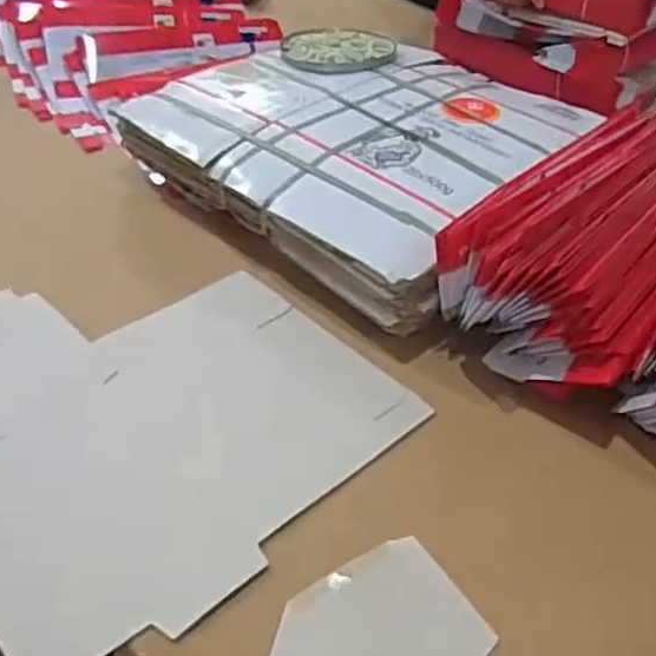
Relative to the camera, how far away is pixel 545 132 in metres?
0.899

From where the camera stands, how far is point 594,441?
0.694 metres

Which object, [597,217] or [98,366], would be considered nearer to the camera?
[597,217]

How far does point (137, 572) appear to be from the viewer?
0.782 metres

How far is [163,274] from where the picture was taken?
105.1 cm

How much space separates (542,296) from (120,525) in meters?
0.452

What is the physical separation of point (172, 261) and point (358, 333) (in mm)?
339

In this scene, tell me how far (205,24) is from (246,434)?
2.809ft

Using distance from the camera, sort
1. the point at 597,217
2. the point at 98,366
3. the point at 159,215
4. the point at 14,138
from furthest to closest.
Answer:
1. the point at 14,138
2. the point at 159,215
3. the point at 98,366
4. the point at 597,217

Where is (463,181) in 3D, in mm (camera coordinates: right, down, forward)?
(149, -163, 832)

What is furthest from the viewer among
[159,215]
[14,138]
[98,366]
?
[14,138]

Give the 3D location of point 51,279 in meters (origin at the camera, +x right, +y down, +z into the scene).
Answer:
(-0.423, -0.079, 1.240)

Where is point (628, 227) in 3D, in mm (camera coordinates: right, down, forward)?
(290, -97, 712)

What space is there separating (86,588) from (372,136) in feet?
1.846

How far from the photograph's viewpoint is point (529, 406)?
72.3 centimetres

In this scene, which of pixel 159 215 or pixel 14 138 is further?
pixel 14 138

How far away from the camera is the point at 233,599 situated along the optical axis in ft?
1.934

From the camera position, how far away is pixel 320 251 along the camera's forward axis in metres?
0.815

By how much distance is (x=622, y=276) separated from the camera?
675mm

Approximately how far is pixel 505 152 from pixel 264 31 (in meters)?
0.675

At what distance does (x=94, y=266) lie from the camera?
4.065 ft

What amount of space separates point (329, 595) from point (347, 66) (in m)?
0.738

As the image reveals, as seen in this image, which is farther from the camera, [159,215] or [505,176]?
[159,215]
